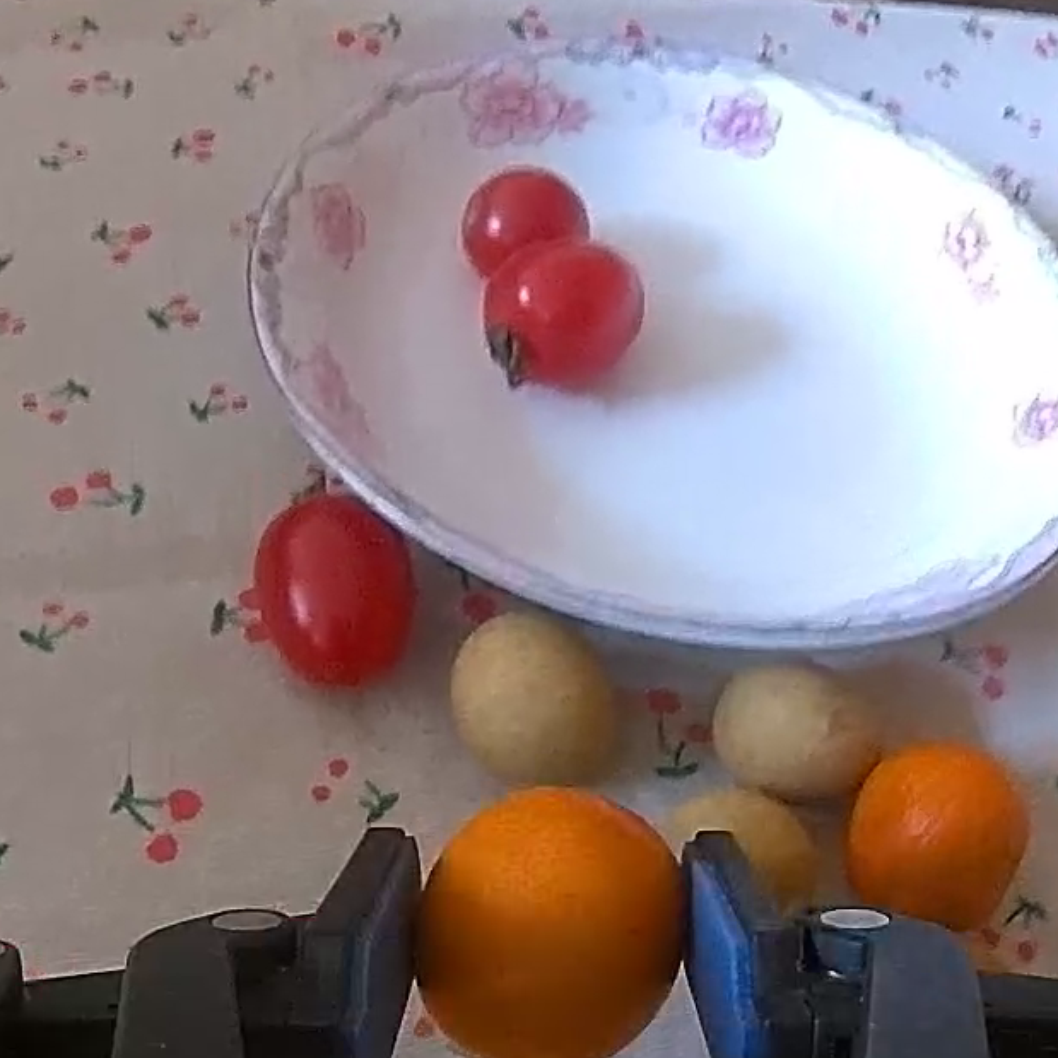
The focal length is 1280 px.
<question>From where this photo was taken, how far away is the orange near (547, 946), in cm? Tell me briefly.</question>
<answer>From where the picture was taken, the orange near (547, 946) is about 13.1 cm away.</answer>
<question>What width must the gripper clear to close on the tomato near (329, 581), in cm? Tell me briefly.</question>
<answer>The width of the tomato near (329, 581) is 2.8 cm.</answer>
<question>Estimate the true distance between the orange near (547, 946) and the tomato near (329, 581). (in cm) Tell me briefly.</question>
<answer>Measured point to point, the orange near (547, 946) and the tomato near (329, 581) are 10.0 cm apart.</answer>
